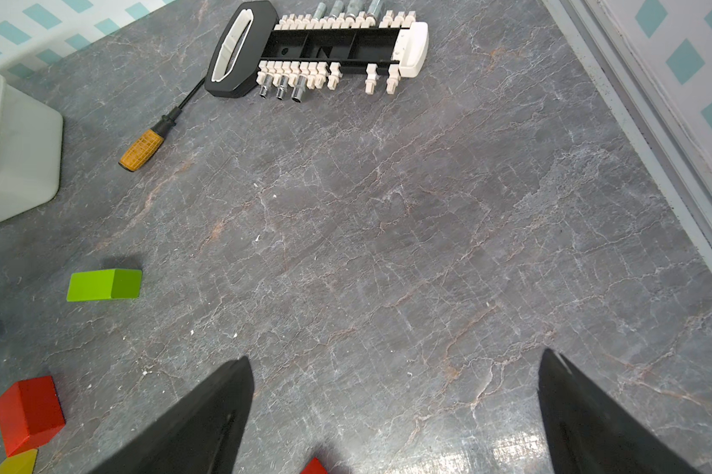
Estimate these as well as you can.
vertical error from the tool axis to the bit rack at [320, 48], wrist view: 4.2in up
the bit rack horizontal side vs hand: left
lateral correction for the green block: left
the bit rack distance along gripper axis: 12.5in
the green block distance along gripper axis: 7.1in
